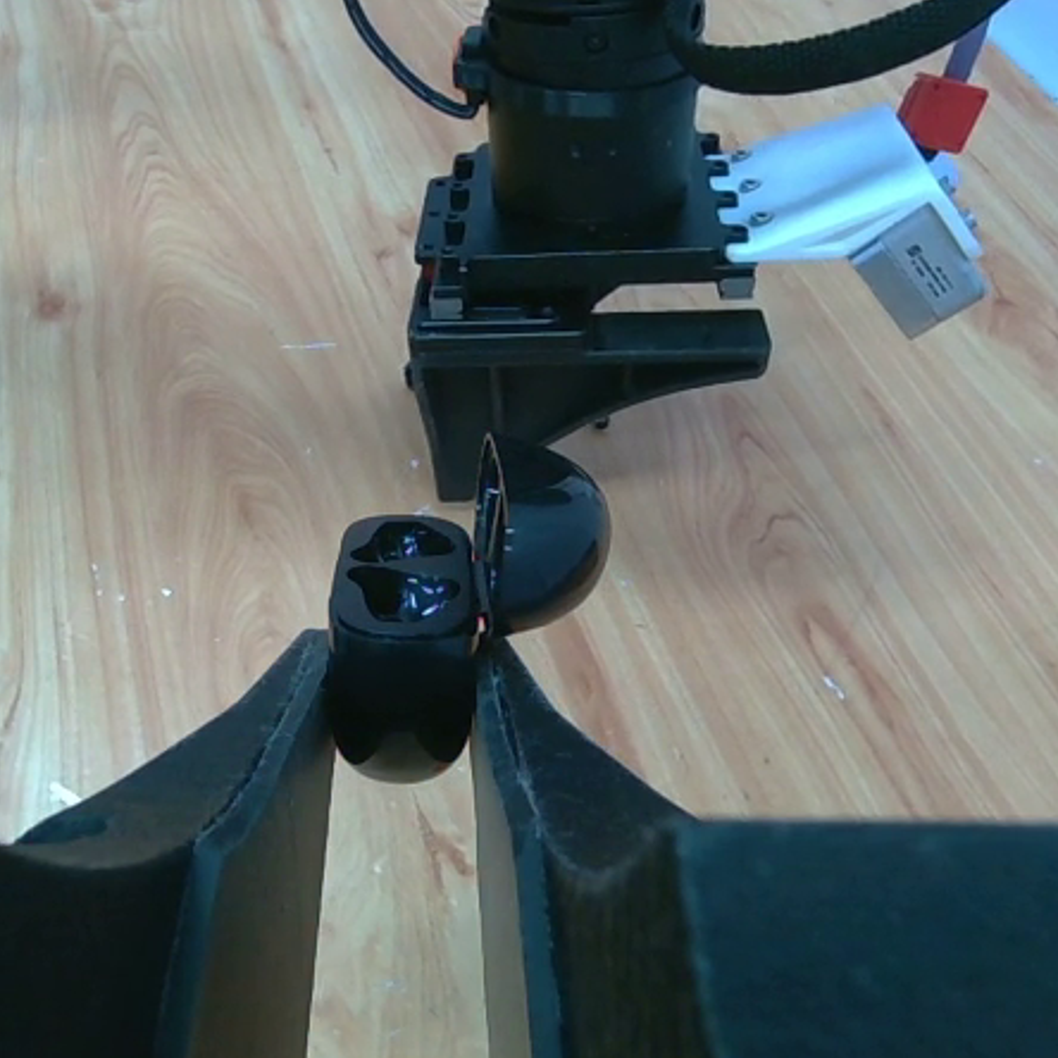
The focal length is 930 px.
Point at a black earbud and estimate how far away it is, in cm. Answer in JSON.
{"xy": [422, 594], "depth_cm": 13.1}
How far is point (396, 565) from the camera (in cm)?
13.6
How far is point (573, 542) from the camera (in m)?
0.125
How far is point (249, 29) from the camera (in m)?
0.496
